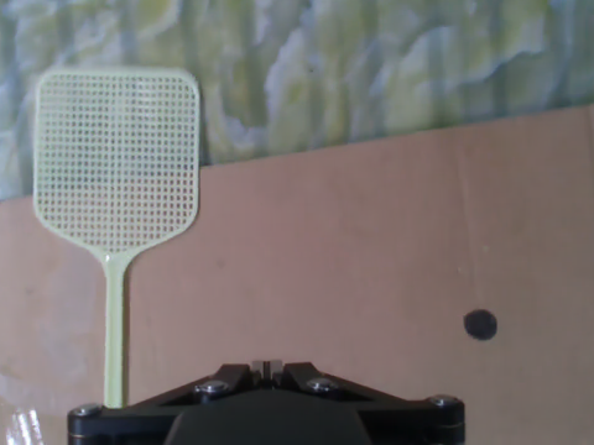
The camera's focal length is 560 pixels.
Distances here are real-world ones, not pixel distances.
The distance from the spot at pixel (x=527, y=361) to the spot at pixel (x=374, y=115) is 19.8 cm.
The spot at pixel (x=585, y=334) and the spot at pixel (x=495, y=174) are 12.6 cm apart.
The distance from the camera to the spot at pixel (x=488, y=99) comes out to 37.5 cm.
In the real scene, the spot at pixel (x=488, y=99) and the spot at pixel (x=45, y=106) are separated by 29.4 cm, point to point.
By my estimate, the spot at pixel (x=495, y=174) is 37.4 cm from the camera.
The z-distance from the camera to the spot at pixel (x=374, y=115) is 37.5 cm.
